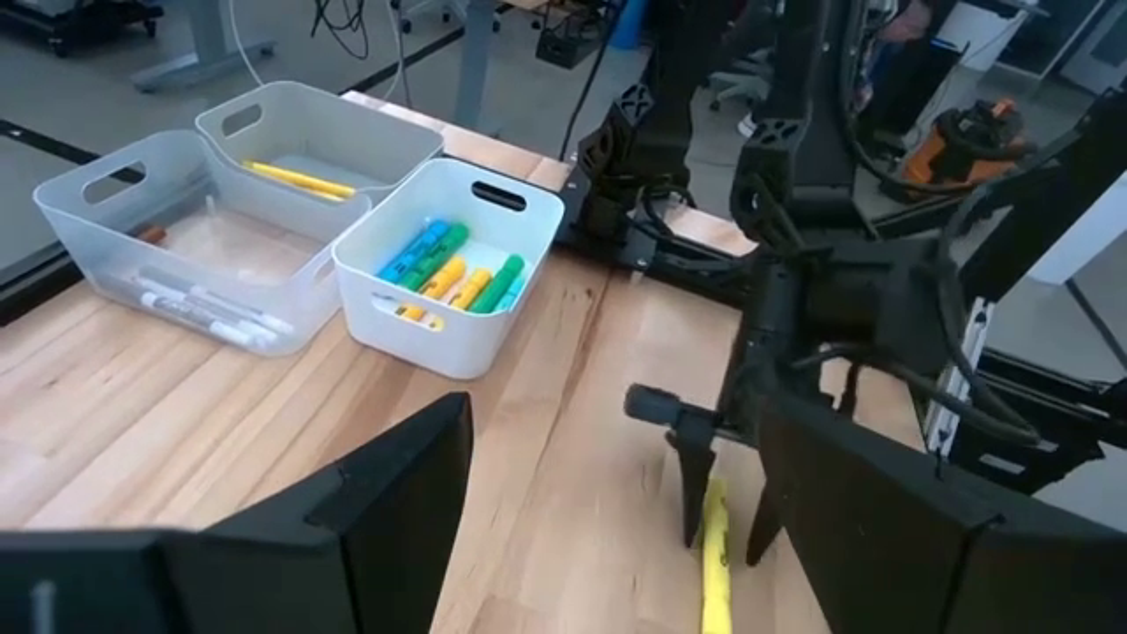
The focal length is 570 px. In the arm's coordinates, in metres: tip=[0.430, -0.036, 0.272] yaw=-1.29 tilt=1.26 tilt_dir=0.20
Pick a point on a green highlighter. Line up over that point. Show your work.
Green highlighter: at (490, 296)
Spot straight below the gripper: below the image
Error right in the image ≈ -0.025 m
Error up in the image ≈ 0.340 m
Image right, in the arm's axes = (cos(yaw), sin(yaw)) = (cos(-1.29), sin(-1.29)) = (0.277, -0.961)
Image up, in the arm's axes = (-sin(yaw), cos(yaw)) = (0.961, 0.277)
Move = error right · image right + error up · image up = -0.025 · (0.277, -0.961) + 0.340 · (0.961, 0.277) = (0.320, 0.118) m
New position = tip + move = (0.430, -0.036) + (0.320, 0.118) = (0.750, 0.082) m
Distance to move = √(0.320² + 0.118²) = 0.341 m
Already lined up (within 0.02 m)? 0.341 ≥ 0.02, so no
